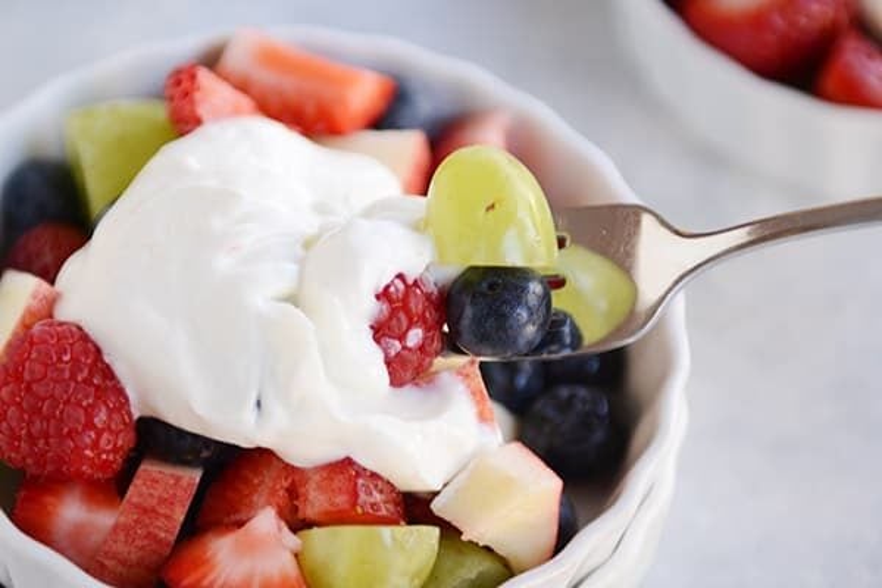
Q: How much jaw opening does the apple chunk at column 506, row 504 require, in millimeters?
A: 17 millimeters
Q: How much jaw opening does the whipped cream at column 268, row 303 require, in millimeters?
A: 64 millimeters
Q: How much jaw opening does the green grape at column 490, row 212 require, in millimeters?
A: 18 millimeters
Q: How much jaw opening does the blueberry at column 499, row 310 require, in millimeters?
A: 15 millimeters
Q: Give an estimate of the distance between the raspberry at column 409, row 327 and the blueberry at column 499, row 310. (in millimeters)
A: 14 millimeters
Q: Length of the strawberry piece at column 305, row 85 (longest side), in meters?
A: 0.029 meters
